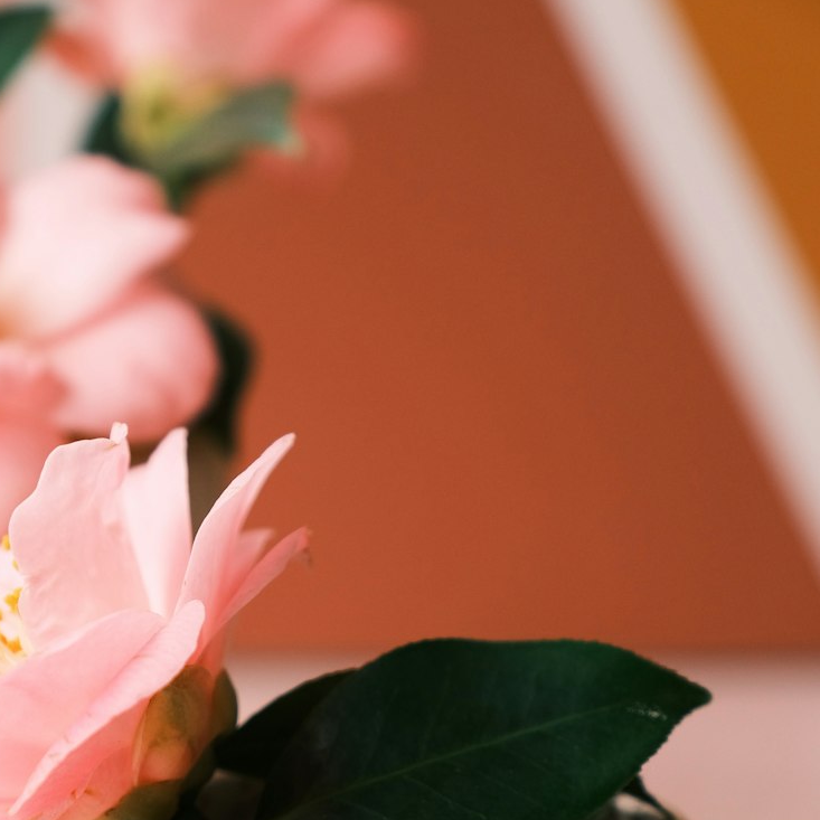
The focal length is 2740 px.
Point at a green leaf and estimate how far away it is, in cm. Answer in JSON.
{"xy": [464, 751], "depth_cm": 36.9}
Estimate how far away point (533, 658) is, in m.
0.372
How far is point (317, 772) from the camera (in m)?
0.375
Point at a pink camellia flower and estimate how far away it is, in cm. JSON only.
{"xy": [57, 669], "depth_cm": 33.6}
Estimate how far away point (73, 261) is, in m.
0.456
